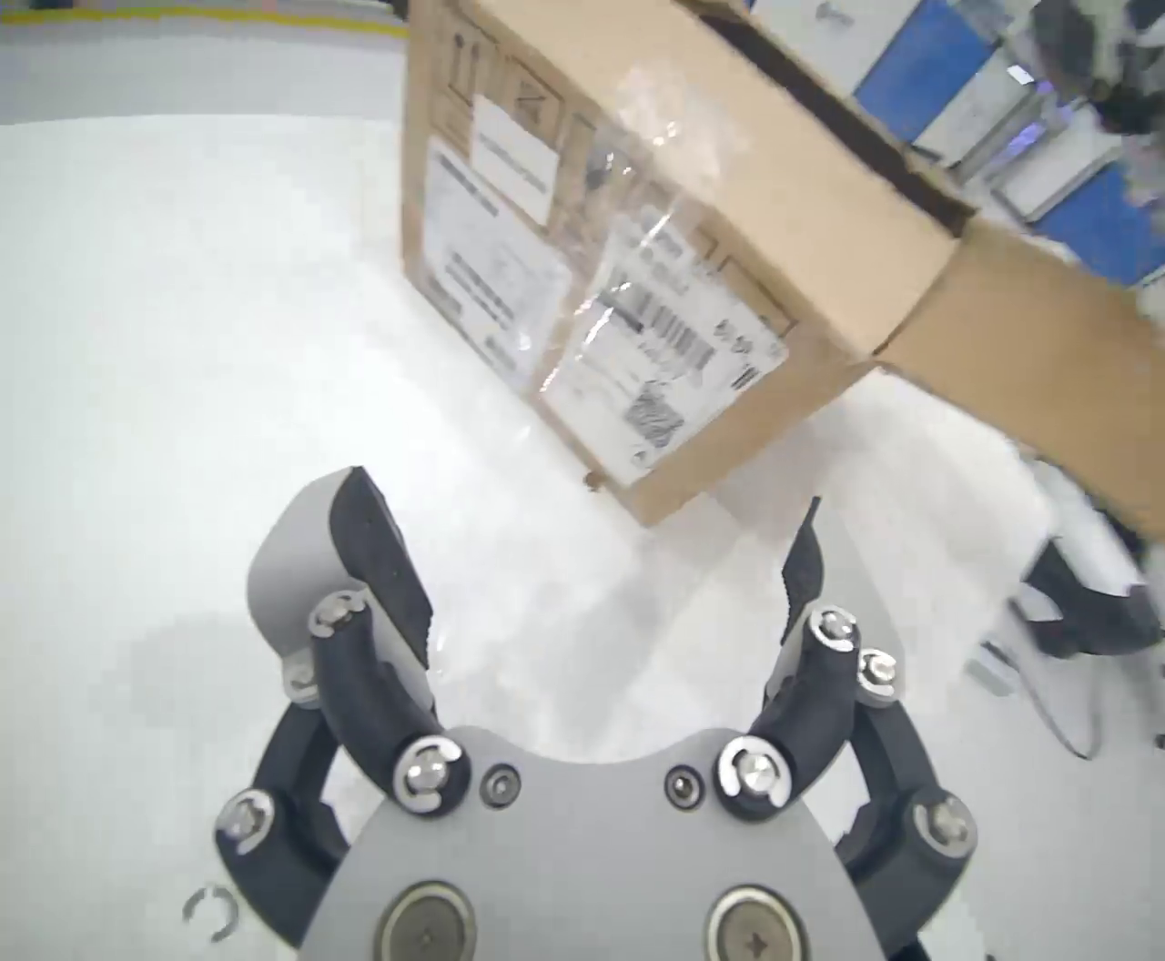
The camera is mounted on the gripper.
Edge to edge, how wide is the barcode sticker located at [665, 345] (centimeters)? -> 7.6 cm
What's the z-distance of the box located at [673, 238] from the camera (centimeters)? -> 15.4 cm
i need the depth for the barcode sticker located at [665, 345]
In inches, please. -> 7.1 in
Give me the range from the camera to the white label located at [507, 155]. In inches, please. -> 7.0 in
